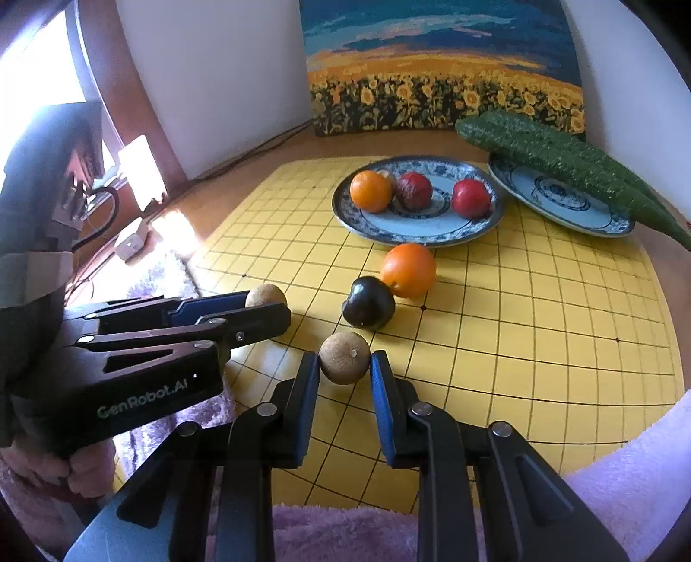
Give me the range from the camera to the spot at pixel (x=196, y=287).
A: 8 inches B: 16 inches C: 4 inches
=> A: 8 inches
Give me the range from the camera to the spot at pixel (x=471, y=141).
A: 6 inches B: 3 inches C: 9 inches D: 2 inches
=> C: 9 inches
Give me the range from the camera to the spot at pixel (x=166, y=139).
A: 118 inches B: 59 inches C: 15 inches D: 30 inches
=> C: 15 inches
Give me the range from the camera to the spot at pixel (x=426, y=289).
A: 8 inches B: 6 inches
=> B: 6 inches
